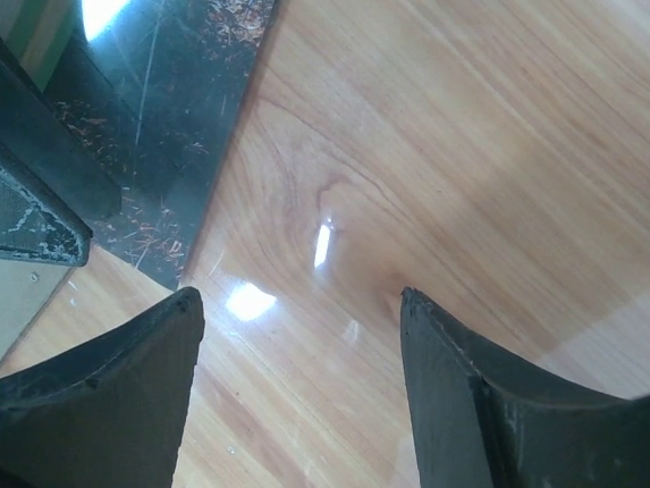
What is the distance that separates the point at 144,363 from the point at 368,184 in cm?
9.8

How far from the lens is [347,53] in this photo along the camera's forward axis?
162 millimetres

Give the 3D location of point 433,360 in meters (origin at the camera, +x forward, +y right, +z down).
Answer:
(0.102, 0.023, 0.024)

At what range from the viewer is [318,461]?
0.202 m

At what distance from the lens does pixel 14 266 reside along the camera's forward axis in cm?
23.3

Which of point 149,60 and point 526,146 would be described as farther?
point 149,60

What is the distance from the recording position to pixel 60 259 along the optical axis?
0.148 meters

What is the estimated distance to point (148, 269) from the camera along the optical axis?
205 mm

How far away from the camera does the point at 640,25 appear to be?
0.436 feet

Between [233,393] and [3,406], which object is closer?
[3,406]

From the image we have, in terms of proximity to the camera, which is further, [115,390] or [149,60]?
[149,60]

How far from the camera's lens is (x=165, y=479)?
11.4 cm

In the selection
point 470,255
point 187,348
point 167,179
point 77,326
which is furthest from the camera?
point 77,326

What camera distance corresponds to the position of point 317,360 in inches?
7.53

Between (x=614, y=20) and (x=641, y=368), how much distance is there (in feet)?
0.339

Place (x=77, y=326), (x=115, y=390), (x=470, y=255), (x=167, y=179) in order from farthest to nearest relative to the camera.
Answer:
(x=77, y=326), (x=167, y=179), (x=470, y=255), (x=115, y=390)

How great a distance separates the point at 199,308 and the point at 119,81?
100mm

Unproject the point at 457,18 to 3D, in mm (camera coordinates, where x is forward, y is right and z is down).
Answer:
(148, 40, -69)

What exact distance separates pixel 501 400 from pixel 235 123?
14.1 cm

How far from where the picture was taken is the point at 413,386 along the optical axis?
12.6 cm

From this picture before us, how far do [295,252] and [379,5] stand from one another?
0.089 m

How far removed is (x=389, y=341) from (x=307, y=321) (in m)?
0.032

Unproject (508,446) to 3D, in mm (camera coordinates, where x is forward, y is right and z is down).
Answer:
(64, 24, 26)
